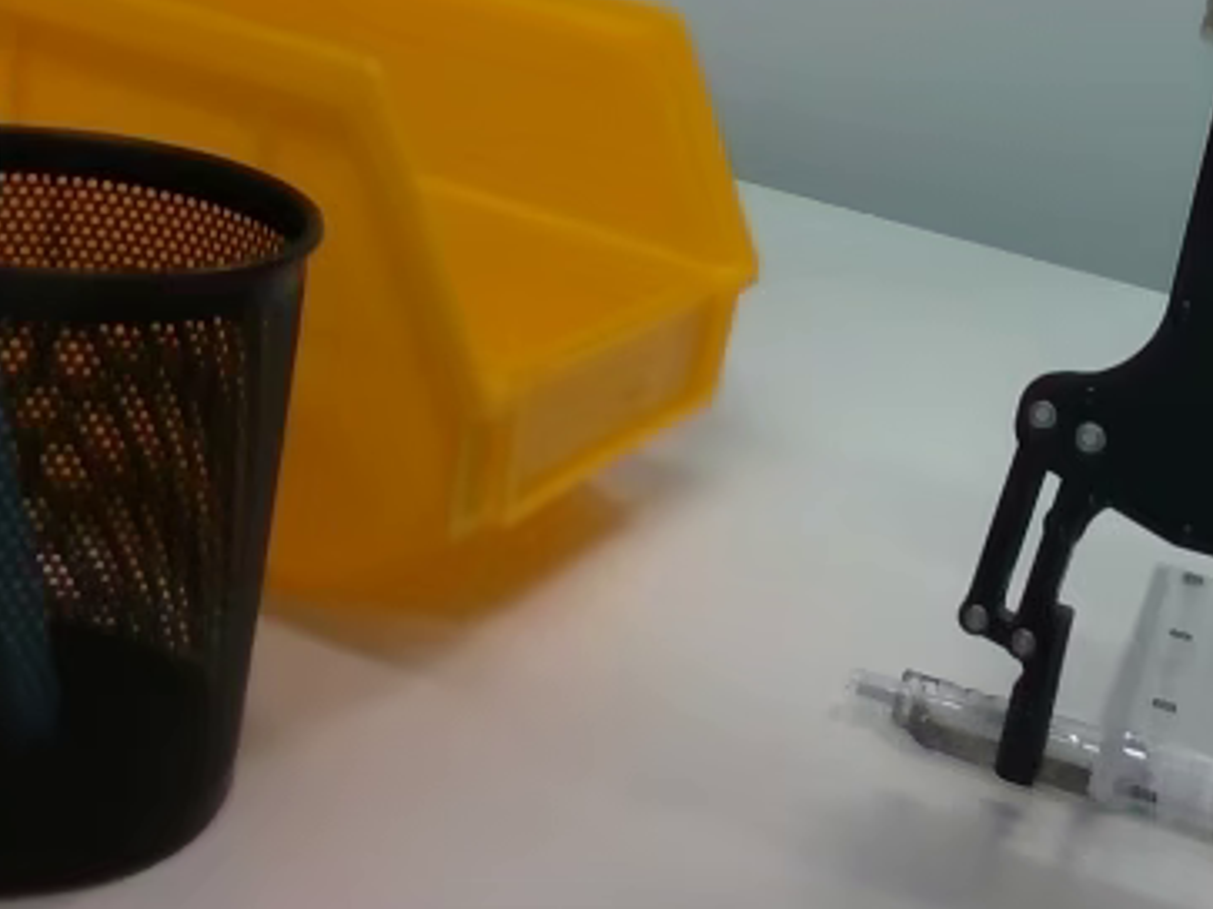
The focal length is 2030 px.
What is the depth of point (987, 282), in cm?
78.6
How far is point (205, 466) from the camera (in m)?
0.326
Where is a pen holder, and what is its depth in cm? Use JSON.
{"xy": [45, 426], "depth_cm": 30.8}
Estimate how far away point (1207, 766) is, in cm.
41.9
